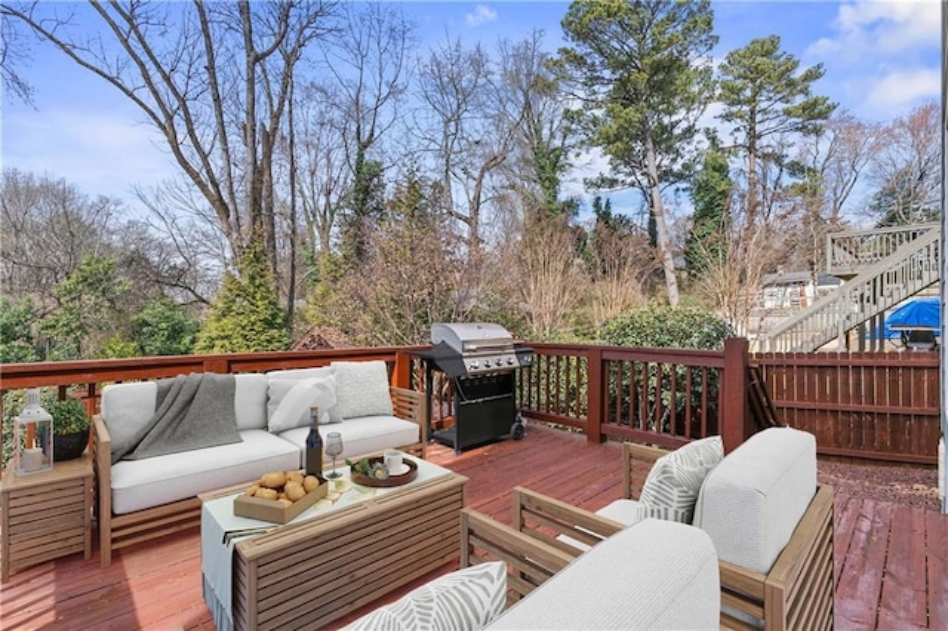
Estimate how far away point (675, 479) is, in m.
1.441
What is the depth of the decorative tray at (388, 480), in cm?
227.5
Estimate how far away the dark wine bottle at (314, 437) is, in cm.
229.7
